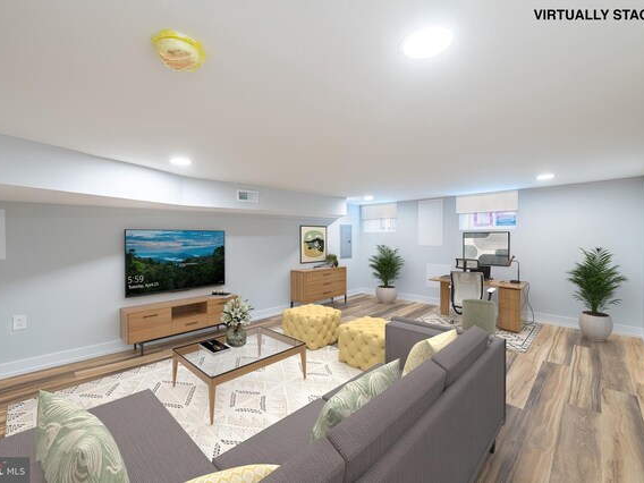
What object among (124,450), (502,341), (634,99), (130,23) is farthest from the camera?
(502,341)

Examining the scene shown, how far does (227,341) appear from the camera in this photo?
3.04 meters

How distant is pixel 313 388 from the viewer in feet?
9.55

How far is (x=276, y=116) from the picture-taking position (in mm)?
2000

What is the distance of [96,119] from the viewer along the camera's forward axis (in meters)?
1.97

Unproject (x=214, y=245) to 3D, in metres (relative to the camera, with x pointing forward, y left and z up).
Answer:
(4.70, 1.68, -0.06)

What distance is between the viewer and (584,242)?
4.74m

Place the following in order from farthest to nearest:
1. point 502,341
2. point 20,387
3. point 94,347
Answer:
point 94,347 → point 20,387 → point 502,341

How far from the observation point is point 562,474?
1911 mm

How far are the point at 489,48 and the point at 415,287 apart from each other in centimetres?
581

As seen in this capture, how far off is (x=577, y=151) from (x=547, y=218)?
8.17ft

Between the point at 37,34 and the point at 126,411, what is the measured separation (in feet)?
6.23

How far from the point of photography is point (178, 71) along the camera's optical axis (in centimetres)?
145

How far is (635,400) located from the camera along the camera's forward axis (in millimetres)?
2741

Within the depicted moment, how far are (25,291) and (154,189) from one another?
1722 mm

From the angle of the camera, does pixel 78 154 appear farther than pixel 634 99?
Yes

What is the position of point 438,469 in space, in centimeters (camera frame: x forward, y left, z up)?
(130, -49, -97)

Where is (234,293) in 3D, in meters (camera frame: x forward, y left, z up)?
(4.97, 1.46, -0.85)

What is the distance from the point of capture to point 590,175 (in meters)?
4.12

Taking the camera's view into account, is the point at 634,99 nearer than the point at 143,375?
Yes

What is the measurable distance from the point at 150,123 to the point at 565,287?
5.98 meters

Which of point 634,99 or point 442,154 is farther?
point 442,154

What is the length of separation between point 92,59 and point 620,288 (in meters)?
6.32
